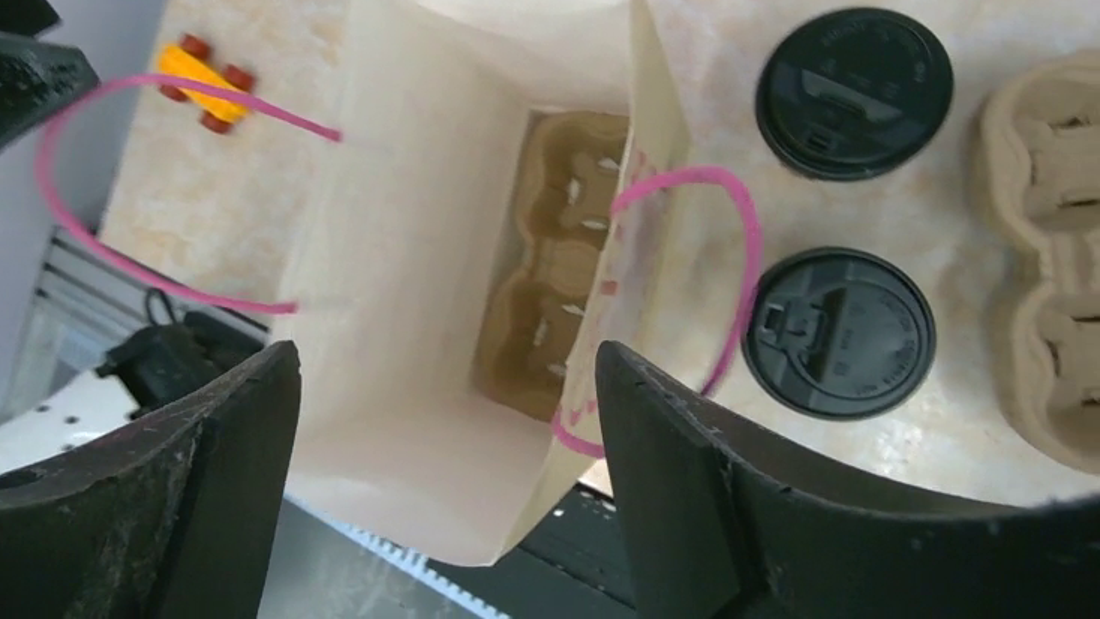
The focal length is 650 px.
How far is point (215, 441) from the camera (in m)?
0.095
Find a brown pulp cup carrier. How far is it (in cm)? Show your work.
Location: (1036, 185)
Edge pixels: (1037, 68), (1037, 447)
Apparent size = 447 - 68 = 379 px
Actual size: about 19.6 cm
Distance from the camera = focal length * actual size / apparent size = 650 * 19.6 / 379 = 33.6 cm
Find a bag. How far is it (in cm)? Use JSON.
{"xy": [498, 41], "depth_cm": 30.5}
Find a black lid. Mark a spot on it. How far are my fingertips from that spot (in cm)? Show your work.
Where the fingertips would meet: pixel (447, 353), depth: about 14.9 cm
Black lid: pixel (854, 87), depth: about 32.4 cm
Forward = object depth - fingertip depth = 32.4 - 14.9 = 17.5 cm
Right of the fingertips: about 20.0 cm
Down from the fingertips: about -10.9 cm
Total distance = sqrt(forward^2 + right^2 + down^2) = sqrt(17.5^2 + 20.0^2 + (-10.9)^2) = 28.7 cm
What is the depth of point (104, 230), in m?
0.677
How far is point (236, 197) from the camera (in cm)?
61.4
